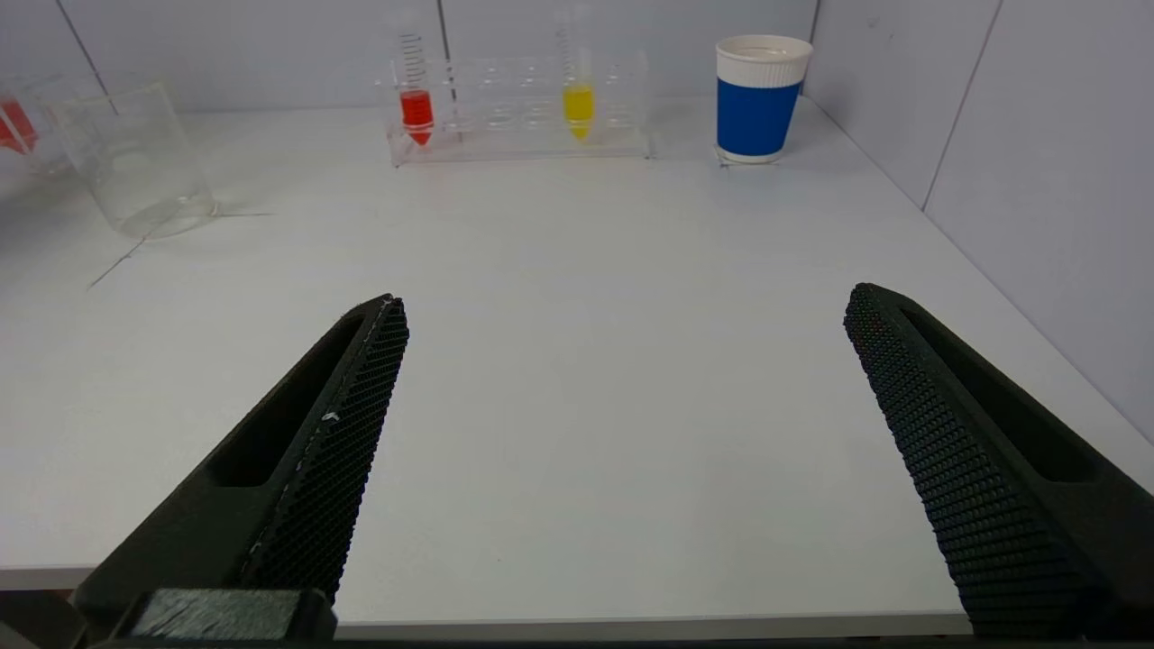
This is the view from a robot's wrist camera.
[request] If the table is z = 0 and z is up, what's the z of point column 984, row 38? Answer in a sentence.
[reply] It's 12.0 cm up.
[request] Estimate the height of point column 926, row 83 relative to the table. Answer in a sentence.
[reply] It's 7.9 cm up.
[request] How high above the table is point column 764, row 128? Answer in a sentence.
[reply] Its height is 3.3 cm.
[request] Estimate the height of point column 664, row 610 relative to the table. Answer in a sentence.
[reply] It's 0.0 cm up.
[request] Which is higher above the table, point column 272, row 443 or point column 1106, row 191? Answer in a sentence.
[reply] It's point column 272, row 443.
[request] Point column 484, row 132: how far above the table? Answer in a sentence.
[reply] Its height is 1.8 cm.
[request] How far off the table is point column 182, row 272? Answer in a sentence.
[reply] It's 0.0 cm up.
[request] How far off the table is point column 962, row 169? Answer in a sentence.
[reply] Its height is 4.5 cm.
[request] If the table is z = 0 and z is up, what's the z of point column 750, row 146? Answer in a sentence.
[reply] It's 1.7 cm up.
